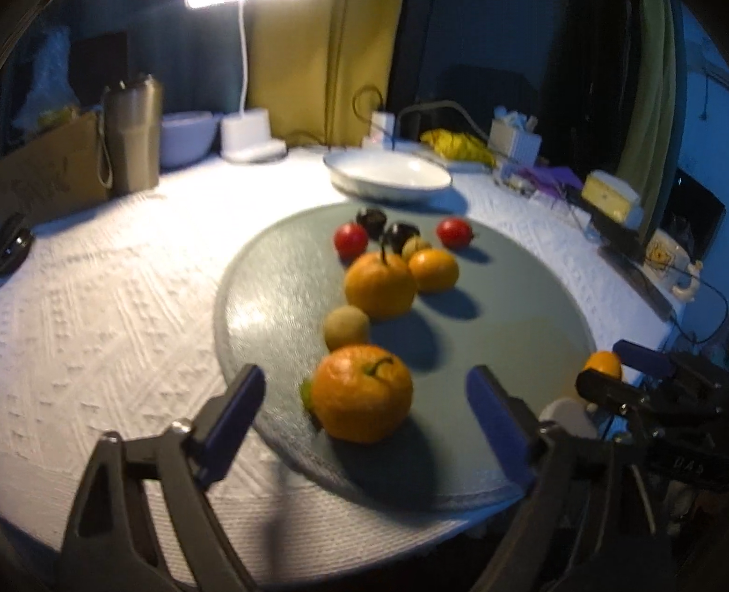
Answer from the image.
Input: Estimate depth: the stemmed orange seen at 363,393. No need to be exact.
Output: 10 centimetres
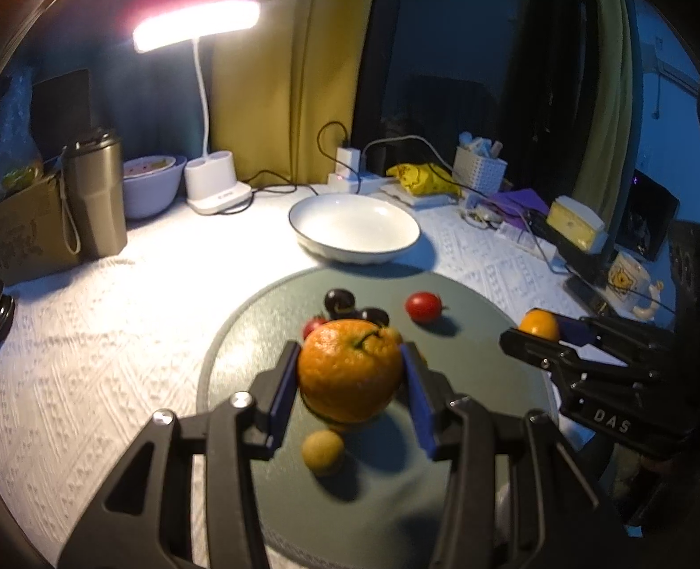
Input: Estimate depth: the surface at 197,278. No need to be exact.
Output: 26 centimetres
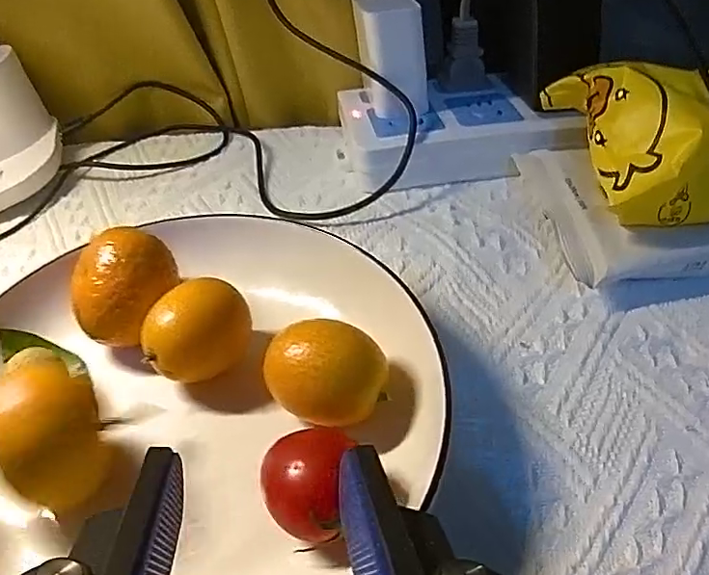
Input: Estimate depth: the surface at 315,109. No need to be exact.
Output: 34 centimetres
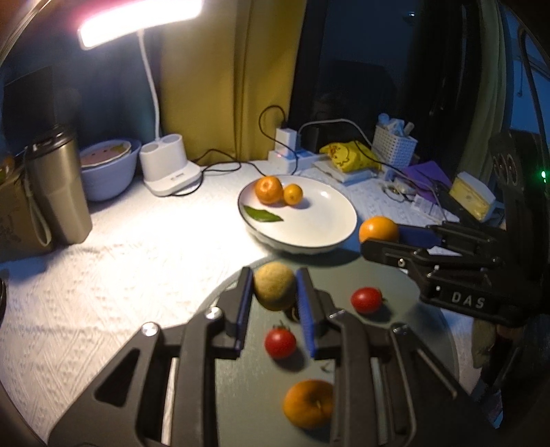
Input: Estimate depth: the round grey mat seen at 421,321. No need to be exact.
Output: 19 centimetres
